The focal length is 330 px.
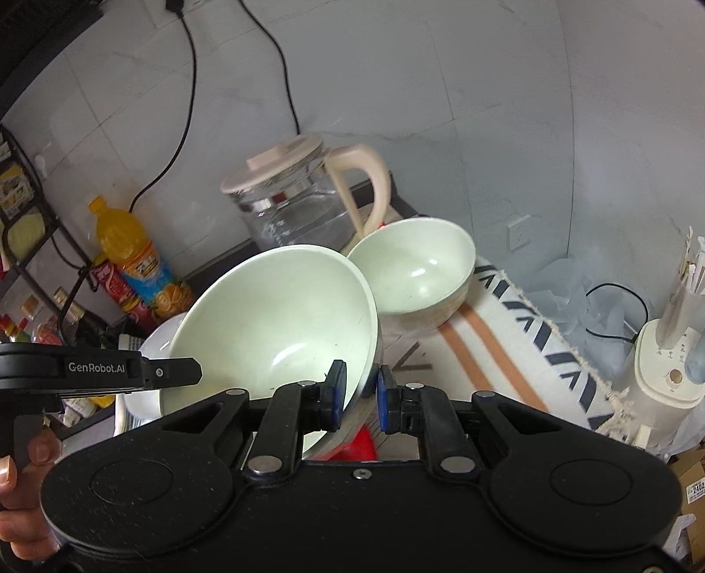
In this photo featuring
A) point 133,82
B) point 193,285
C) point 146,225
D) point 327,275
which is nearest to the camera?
point 327,275

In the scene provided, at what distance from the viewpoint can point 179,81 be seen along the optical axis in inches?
14.63

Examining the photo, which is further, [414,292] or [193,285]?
[193,285]

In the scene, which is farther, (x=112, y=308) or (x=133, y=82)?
(x=112, y=308)

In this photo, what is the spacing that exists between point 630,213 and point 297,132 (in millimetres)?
802

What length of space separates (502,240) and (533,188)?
16.6cm

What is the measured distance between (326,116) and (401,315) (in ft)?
1.242

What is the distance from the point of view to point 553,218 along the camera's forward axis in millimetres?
830

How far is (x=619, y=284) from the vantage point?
74.6cm

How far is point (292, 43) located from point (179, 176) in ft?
0.933

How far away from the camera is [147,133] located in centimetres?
39.9

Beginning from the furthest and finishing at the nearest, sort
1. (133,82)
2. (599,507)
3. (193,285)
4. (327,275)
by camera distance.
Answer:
(193,285) > (133,82) > (327,275) > (599,507)

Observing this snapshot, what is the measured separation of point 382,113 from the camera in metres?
0.521

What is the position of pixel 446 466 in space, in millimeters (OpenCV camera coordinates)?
(16, 34, 55)

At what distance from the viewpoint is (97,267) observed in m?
0.427

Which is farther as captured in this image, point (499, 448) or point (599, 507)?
point (499, 448)

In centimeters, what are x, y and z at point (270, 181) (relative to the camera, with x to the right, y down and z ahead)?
(-10.3, -12.3, 34.8)

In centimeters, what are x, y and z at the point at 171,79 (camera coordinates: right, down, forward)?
(-29.3, -32.4, 36.4)

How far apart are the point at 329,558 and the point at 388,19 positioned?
62.3cm

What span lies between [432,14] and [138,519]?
675mm

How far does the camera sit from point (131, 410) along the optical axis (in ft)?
1.248

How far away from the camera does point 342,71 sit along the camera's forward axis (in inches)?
17.80

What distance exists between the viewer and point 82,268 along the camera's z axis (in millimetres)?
429
